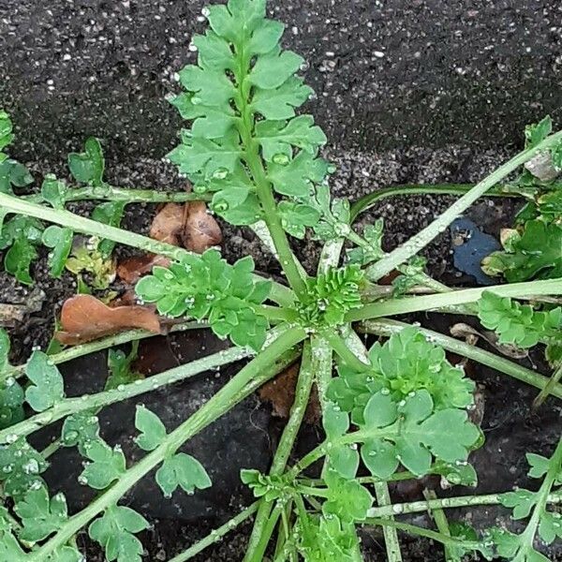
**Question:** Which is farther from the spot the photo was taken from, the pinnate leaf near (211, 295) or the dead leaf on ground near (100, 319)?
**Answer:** Probably the dead leaf on ground.

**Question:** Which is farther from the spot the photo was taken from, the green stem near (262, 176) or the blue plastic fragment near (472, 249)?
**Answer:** Probably the blue plastic fragment.

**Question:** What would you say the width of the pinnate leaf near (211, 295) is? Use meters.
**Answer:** That'd be about 0.011 meters.

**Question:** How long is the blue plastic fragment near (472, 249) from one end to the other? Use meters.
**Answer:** I'd say 0.016 meters.

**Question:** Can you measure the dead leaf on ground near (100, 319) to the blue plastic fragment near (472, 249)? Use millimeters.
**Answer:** roughly 83 millimeters

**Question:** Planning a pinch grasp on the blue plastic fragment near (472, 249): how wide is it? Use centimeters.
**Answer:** About 1.0 centimeters, judging by the image.

